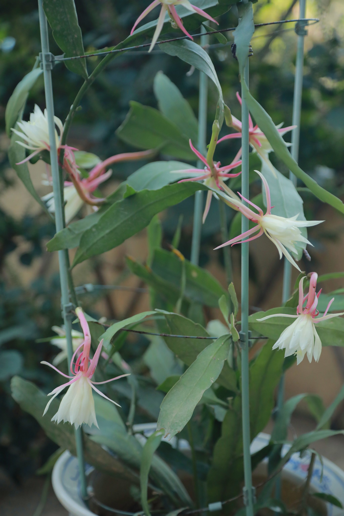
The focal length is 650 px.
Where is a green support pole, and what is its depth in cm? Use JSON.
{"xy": [243, 323], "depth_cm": 61.1}
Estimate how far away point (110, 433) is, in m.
0.74
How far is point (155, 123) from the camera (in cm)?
84.7
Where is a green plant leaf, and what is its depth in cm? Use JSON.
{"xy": [232, 425], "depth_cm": 69.4}
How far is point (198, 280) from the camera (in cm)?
83.4
